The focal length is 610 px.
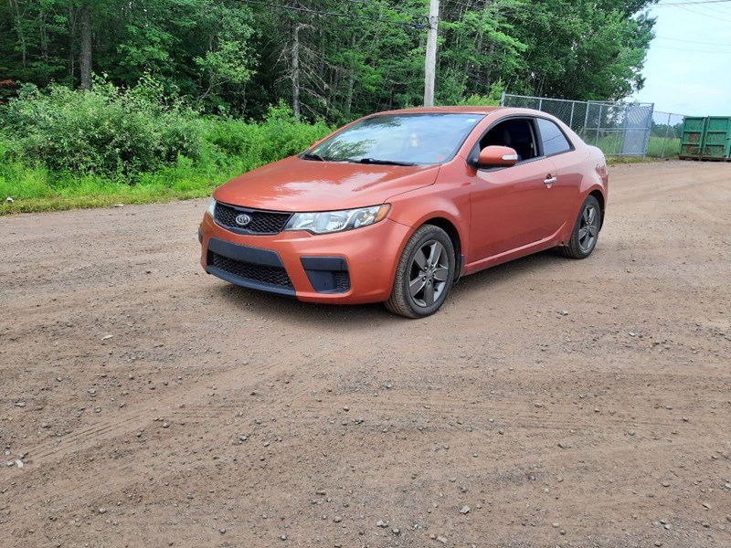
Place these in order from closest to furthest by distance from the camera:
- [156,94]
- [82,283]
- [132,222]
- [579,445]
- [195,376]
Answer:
1. [579,445]
2. [195,376]
3. [82,283]
4. [132,222]
5. [156,94]

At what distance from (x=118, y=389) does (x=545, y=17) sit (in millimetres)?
38872

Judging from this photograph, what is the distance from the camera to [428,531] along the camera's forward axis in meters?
2.40

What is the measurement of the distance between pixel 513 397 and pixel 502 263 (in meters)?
2.72

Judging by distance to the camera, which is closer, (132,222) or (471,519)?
(471,519)

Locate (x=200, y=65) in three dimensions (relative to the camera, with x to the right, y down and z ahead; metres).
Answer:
(-6.81, -8.62, 25.30)

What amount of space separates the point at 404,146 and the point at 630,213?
669cm

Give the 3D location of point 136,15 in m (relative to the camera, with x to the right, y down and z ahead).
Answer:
(-9.00, -10.15, 24.09)

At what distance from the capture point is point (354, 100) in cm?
3127

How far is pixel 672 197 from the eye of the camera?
12977mm

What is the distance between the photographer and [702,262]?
23.0 ft

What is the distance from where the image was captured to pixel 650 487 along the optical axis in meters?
2.73

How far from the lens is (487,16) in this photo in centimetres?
3014

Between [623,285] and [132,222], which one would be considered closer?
[623,285]

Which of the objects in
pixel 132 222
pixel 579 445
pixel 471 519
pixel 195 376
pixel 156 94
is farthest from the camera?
pixel 156 94

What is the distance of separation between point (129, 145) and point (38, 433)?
10.1 meters

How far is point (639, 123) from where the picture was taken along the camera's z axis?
26.4 metres

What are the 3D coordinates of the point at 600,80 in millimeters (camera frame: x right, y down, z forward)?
(16384, -13457, 42656)

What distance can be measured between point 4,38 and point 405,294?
2676 centimetres

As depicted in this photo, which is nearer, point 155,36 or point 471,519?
point 471,519

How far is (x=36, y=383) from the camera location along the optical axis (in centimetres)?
354

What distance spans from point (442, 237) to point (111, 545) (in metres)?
3.25

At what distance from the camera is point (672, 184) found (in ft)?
51.5
